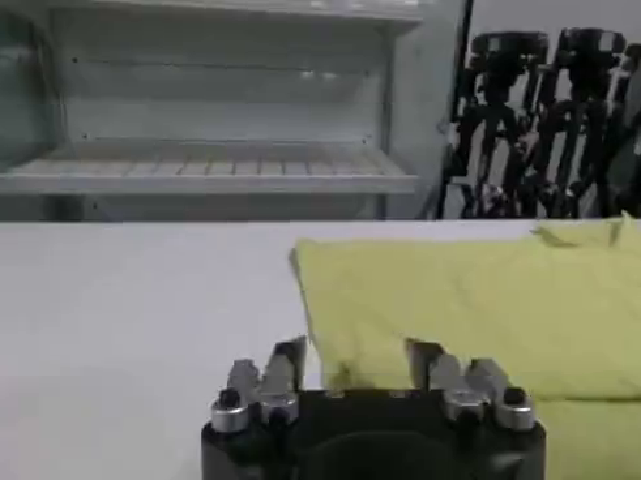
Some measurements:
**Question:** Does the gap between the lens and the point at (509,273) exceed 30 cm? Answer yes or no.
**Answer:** Yes

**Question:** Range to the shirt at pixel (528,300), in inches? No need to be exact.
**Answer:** Roughly 14 in

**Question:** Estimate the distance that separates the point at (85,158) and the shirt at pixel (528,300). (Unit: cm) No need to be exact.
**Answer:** Roughly 102 cm

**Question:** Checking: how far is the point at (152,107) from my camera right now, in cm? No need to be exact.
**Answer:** Roughly 120 cm

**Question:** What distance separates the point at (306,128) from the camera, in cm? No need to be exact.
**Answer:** Roughly 128 cm

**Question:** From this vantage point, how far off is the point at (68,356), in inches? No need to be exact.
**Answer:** Roughly 11 in

